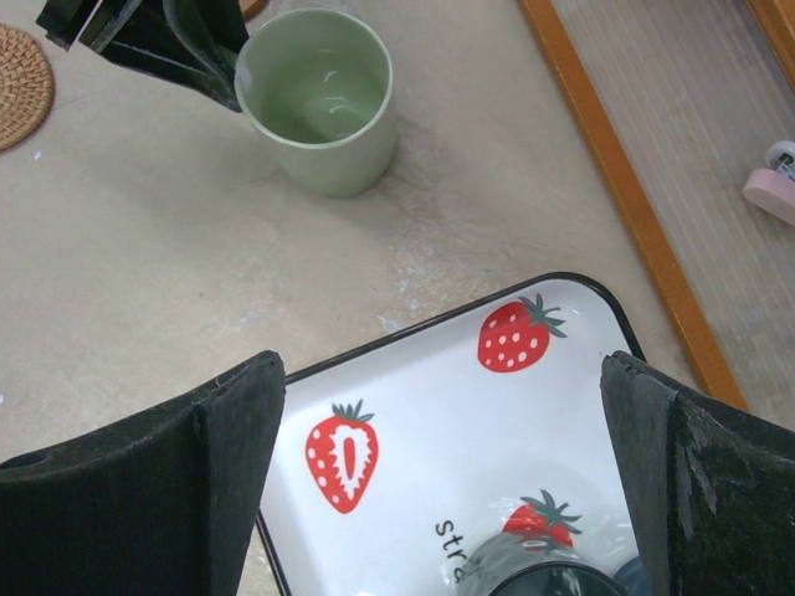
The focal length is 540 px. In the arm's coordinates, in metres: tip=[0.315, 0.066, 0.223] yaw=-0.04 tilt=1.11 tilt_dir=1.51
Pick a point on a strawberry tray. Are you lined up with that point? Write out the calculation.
Strawberry tray: at (444, 446)
Going straight down, the gripper lands at: (432, 397)
Offset right in the image ≈ 0.007 m
Offset up in the image ≈ -0.031 m
Image right, in the arm's axes = (cos(yaw), sin(yaw)) = (cos(-0.04), sin(-0.04)) = (0.999, -0.040)
Image up, in the arm's axes = (-sin(yaw), cos(yaw)) = (0.040, 0.999)
Move = offset right × image right + offset up × image up = 0.007 × (0.999, -0.040) + (-0.031) × (0.040, 0.999) = (0.006, -0.031) m
New position = tip + move = (0.315, 0.066) + (0.006, -0.031) = (0.321, 0.035) m
Length of the move = √(0.006² + (-0.031)²) = 0.032 m
Lined up (within 0.02 m)? 0.032 ≥ 0.02, so no
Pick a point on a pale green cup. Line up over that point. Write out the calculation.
Pale green cup: at (312, 80)
Going straight down, the gripper lands at: (432, 397)
Offset right in the image ≈ -0.081 m
Offset up in the image ≈ 0.207 m
Image right, in the arm's axes = (cos(yaw), sin(yaw)) = (cos(-0.04), sin(-0.04)) = (0.999, -0.040)
Image up, in the arm's axes = (-sin(yaw), cos(yaw)) = (0.040, 0.999)
Move = offset right × image right + offset up × image up = -0.081 × (0.999, -0.040) + 0.207 × (0.040, 0.999) = (-0.073, 0.210) m
New position = tip + move = (0.315, 0.066) + (-0.073, 0.210) = (0.242, 0.276) m
Length of the move = √((-0.073)² + 0.210²) = 0.222 m
Lined up before the move (within 0.02 m)? 0.222 ≥ 0.02, so no
